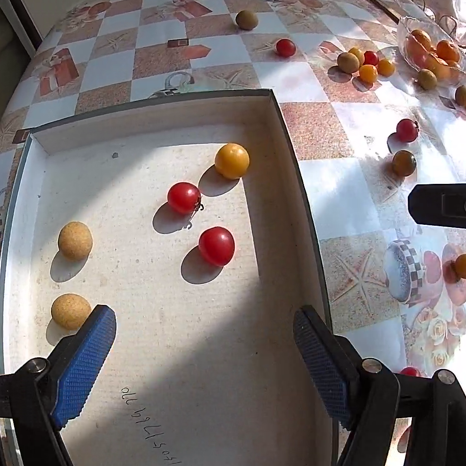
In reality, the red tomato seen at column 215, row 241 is 0.022 m wide.
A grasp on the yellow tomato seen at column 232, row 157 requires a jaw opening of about 0.023 m.
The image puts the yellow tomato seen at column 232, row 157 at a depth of 0.188 m.
